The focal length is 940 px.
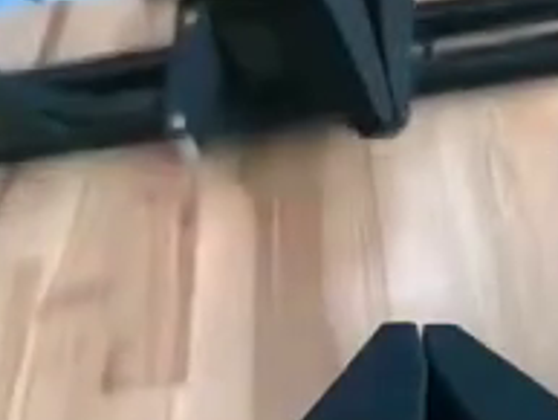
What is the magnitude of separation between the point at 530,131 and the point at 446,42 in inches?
3.55

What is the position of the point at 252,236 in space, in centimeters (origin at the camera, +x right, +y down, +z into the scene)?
(-1.3, 1.4, 50.5)

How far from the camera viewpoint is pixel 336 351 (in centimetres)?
44.2

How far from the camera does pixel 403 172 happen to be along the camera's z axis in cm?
51.3

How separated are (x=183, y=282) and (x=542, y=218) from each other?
0.188 m

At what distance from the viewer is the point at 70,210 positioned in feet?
1.813

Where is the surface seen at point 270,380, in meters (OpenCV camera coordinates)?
(-0.003, 0.079, 0.439)

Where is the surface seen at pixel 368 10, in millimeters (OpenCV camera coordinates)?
(23, -51, 237)

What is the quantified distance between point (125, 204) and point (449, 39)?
0.219 meters

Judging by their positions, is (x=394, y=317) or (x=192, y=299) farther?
(x=192, y=299)

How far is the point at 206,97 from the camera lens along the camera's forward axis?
0.558 m

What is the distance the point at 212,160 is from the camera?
555 mm

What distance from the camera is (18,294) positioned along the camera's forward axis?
51.5cm

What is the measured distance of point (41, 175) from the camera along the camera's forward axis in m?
0.581

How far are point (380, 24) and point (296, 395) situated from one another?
0.772 feet

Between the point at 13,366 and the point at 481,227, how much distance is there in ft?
0.807

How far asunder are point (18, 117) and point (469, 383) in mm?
522

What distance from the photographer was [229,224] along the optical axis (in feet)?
1.693

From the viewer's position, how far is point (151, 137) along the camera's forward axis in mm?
578
